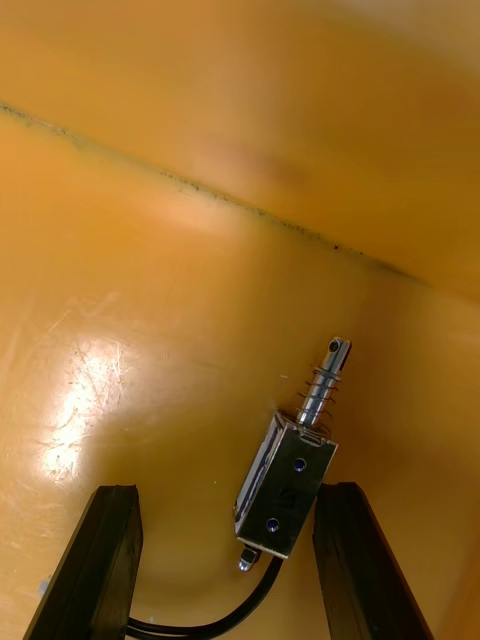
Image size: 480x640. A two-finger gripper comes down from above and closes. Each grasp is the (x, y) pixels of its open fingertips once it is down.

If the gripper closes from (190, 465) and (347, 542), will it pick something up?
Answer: Yes

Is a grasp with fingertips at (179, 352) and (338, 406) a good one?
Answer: No

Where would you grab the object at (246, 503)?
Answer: [[207, 463], [359, 528]]

